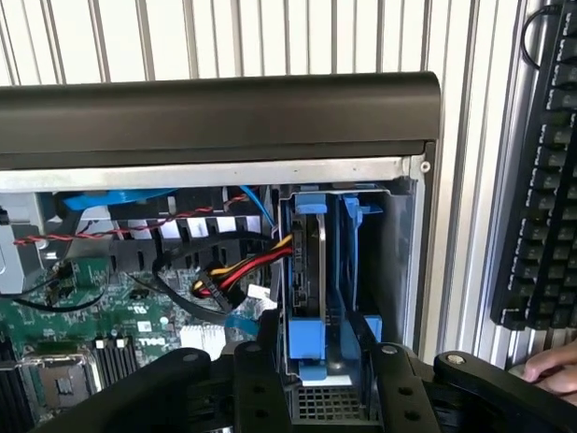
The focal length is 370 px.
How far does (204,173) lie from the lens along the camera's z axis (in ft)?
0.574

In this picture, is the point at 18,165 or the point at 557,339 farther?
the point at 557,339

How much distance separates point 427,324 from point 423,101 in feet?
0.996

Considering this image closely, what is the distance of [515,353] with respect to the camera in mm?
413

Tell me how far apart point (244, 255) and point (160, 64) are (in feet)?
0.624

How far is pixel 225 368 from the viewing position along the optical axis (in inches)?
3.95

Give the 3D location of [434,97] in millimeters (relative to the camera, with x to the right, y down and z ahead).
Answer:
(66, -54, 167)

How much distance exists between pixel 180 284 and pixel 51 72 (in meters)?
0.226

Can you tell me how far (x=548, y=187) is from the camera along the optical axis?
0.320 metres

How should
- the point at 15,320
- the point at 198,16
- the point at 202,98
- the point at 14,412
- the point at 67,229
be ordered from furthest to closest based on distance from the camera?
1. the point at 14,412
2. the point at 15,320
3. the point at 198,16
4. the point at 67,229
5. the point at 202,98

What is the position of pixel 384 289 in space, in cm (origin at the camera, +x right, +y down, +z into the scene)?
(6.6, 5.0, 25.2)

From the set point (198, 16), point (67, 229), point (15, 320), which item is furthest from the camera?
point (15, 320)

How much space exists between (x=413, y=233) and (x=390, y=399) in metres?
0.122

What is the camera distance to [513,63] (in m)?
0.328

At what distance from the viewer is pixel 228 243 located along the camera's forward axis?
26.7cm

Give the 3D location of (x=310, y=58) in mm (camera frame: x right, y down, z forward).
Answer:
(19, -140, 326)

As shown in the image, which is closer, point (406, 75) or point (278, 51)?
point (406, 75)

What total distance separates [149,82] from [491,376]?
0.174 meters

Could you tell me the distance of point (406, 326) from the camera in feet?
0.671

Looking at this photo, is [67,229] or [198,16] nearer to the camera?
[67,229]

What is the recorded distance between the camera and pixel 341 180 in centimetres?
17.7

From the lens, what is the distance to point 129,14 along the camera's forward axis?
312 mm

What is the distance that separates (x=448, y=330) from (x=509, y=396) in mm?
352
